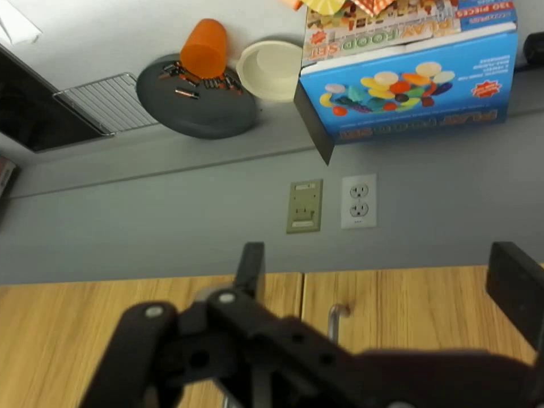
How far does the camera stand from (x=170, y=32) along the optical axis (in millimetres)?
790

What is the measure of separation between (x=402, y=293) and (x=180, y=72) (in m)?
0.702

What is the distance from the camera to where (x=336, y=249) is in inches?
29.90

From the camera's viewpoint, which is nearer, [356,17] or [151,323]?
[151,323]

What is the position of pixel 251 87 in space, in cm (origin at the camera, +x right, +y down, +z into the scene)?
(-4.0, -23.6, 84.4)

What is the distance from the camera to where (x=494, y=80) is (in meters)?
0.551

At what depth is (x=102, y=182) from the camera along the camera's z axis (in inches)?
45.22

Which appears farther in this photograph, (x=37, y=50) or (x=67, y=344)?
(x=37, y=50)

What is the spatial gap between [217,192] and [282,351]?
0.883 m

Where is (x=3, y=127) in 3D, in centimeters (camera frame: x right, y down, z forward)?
(-72.2, -20.5, 115.9)

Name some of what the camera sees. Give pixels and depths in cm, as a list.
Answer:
- wall [438, 199]: 71.8 cm
- wooden cabinet [427, 306]: 30.1 cm
- blue box [410, 85]: 58.6 cm

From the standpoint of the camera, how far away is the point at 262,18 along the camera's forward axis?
2.406ft

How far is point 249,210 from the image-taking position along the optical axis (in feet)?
2.937

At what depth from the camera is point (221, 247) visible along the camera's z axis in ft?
2.904

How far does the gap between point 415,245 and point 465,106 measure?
0.785 ft

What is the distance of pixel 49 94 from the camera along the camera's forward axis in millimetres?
1001

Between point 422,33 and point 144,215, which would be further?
point 144,215

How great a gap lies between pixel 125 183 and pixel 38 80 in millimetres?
303
